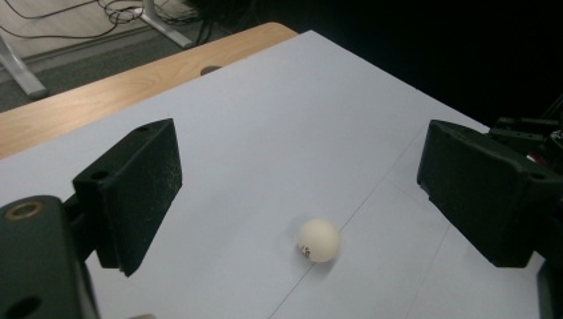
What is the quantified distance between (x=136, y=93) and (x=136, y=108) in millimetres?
64

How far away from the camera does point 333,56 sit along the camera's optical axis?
22.18 inches

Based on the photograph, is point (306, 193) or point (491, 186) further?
point (306, 193)

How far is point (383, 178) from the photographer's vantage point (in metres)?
0.37

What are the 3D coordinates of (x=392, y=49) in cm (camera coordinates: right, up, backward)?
(45.9, 45.3, -118.5)

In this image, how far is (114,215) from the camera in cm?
6.6

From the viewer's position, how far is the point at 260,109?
41.7cm

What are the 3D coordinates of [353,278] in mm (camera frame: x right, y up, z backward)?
(70, -114, -277)

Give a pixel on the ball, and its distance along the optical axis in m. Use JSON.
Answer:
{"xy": [319, 239], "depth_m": 0.257}

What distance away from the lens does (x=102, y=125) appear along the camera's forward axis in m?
0.35

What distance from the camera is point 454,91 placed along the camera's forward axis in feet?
3.46

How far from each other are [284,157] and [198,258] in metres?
0.16

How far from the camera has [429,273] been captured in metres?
0.29

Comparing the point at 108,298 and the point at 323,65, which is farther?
the point at 323,65

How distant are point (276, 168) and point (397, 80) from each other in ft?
1.11

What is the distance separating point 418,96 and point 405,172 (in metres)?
0.20

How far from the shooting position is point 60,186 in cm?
28.5

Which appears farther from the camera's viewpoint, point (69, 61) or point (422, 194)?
point (69, 61)
